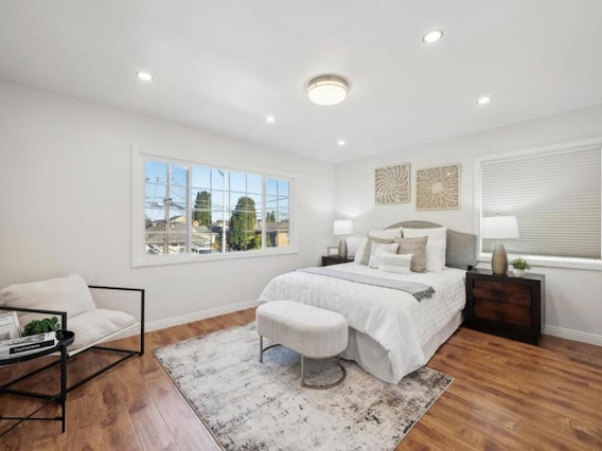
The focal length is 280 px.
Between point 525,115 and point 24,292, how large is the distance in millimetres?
5098

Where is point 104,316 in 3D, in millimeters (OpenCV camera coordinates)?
(-1647, 761, 2394)

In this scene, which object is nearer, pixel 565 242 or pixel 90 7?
pixel 90 7

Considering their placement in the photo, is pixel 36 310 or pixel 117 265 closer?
pixel 36 310

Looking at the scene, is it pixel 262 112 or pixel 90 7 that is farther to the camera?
pixel 262 112

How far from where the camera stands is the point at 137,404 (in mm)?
1959

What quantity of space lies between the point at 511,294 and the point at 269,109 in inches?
128

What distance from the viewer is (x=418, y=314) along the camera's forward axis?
2.29 meters

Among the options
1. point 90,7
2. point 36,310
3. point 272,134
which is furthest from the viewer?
point 272,134

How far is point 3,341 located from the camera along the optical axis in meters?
1.85

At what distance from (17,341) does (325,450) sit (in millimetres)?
1994

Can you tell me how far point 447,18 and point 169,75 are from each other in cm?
213

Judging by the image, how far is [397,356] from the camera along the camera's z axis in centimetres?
205

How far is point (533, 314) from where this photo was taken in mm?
2710

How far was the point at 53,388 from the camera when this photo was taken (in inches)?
85.2

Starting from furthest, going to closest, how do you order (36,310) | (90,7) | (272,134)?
(272,134)
(36,310)
(90,7)

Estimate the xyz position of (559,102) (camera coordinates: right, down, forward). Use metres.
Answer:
(2.62, -1.25, 2.69)

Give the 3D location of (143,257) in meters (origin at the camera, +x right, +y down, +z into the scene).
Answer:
(-1.80, 0.37, 3.25)

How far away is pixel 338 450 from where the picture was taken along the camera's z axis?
150 centimetres

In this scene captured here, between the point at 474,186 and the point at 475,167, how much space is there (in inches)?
9.9

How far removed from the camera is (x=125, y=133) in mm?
3106

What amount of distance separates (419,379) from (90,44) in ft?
11.4

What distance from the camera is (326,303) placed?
8.35 feet
